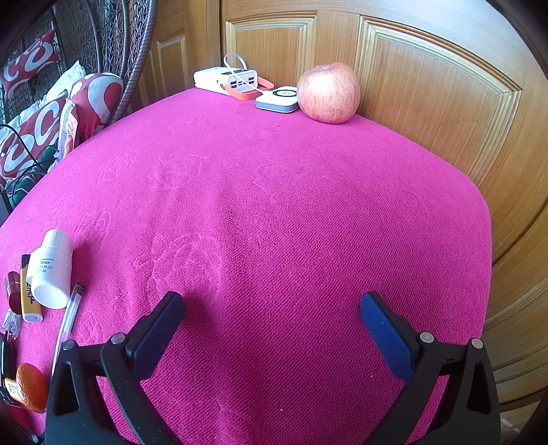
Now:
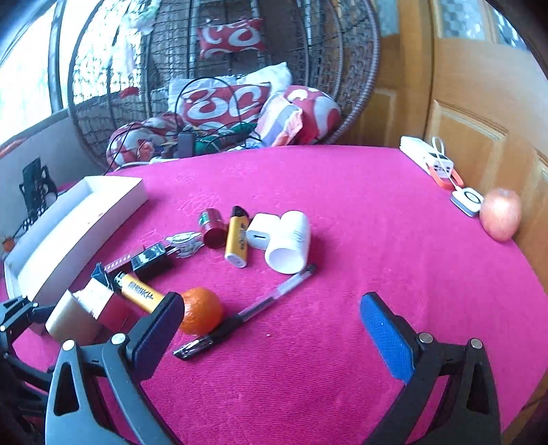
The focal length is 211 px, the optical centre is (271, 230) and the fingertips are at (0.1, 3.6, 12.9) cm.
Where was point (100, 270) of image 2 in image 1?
out of view
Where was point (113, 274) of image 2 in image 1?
out of view
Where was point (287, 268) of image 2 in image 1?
[58, 302]
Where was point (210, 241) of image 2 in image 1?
[18, 308]
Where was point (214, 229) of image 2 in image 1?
[12, 295]
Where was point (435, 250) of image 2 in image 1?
[230, 173]
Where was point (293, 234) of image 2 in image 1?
[40, 265]
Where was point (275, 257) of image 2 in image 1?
[42, 298]
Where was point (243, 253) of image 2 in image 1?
[34, 306]
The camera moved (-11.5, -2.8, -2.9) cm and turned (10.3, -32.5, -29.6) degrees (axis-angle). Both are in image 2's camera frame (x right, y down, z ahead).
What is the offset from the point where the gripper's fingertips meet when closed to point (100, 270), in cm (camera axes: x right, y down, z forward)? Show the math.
In image 1: out of view, so can't triangulate
Depth by eye ≈ 16.8 cm
Right of the camera ≈ -18.3 cm
Down from the camera ≈ 4.3 cm
From the fingertips = (right, down, depth) − fingertips = (-18.3, 4.3, 16.8) − (0.1, 3.6, 12.9) = (-18.4, 0.7, 3.9) cm
Is that point where the fingertips would close? no
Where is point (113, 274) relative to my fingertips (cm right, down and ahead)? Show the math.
In image 1: out of view, so can't triangulate
Depth by eye ≈ 19.1 cm
Right of the camera ≈ -18.3 cm
Down from the camera ≈ 5.0 cm
From the fingertips = (right, down, depth) − fingertips = (-18.3, 5.0, 19.1) − (0.1, 3.6, 12.9) = (-18.4, 1.4, 6.2) cm
Is that point where the fingertips would close? no
